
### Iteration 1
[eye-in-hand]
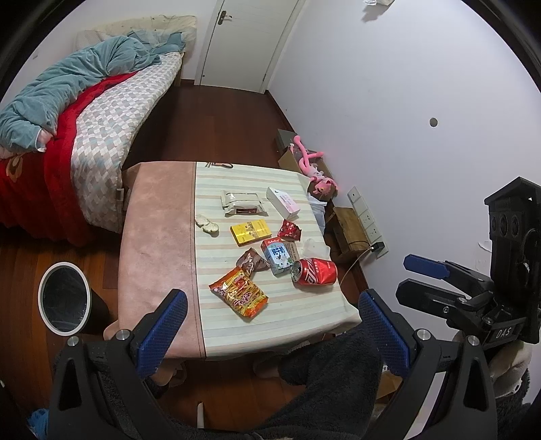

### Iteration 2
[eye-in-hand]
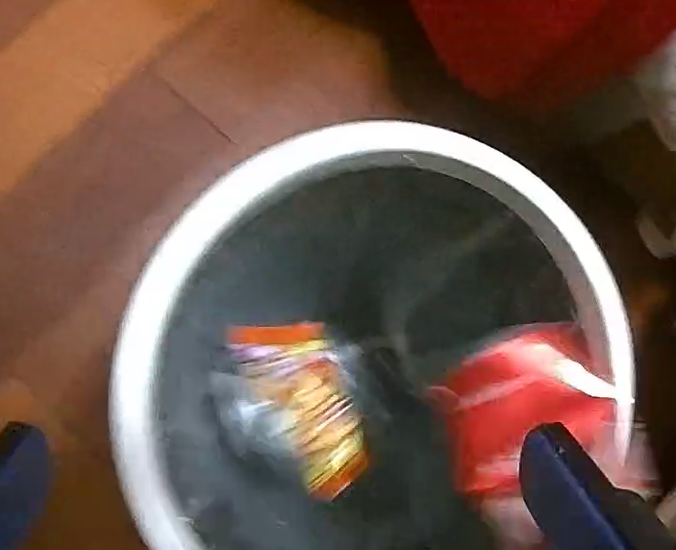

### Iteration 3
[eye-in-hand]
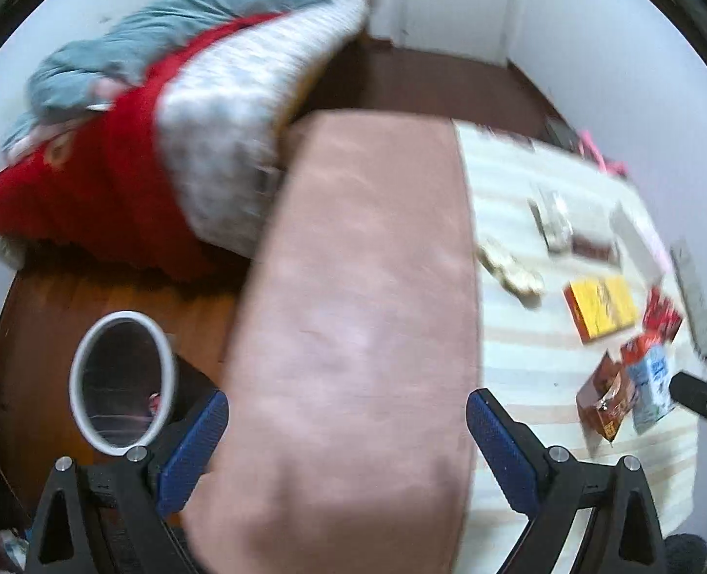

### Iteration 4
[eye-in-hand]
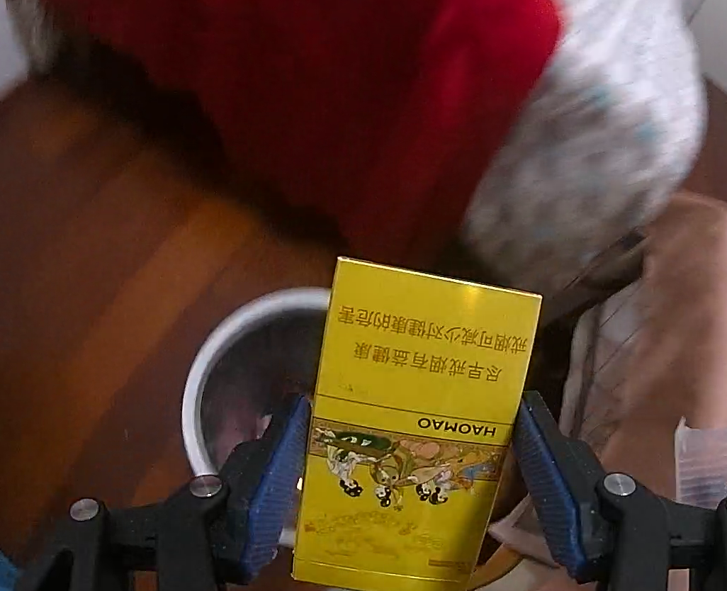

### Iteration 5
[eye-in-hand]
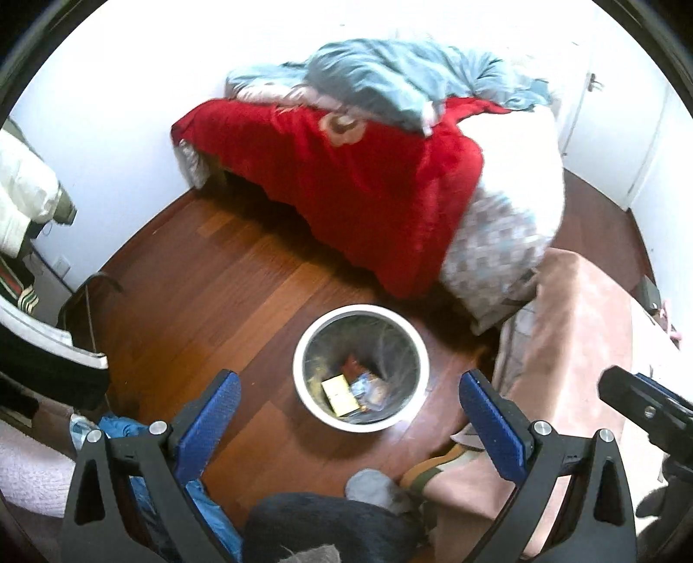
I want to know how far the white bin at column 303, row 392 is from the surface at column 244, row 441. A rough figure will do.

approximately 359 millimeters

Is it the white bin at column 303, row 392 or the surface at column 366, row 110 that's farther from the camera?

the surface at column 366, row 110

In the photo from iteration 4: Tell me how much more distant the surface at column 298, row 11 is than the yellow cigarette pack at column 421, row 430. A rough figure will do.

approximately 351 millimeters

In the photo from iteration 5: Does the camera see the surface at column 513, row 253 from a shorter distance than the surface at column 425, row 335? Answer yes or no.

yes

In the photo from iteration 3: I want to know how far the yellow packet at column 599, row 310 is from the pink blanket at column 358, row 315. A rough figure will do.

approximately 246 millimeters

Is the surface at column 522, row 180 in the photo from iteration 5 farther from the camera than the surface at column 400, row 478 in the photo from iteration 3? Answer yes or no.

yes

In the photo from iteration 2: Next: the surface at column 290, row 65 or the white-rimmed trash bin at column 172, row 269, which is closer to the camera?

the white-rimmed trash bin at column 172, row 269

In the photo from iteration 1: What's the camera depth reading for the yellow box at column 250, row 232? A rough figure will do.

approximately 473 millimeters

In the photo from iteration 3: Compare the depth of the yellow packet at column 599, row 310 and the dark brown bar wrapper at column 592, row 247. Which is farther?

the dark brown bar wrapper

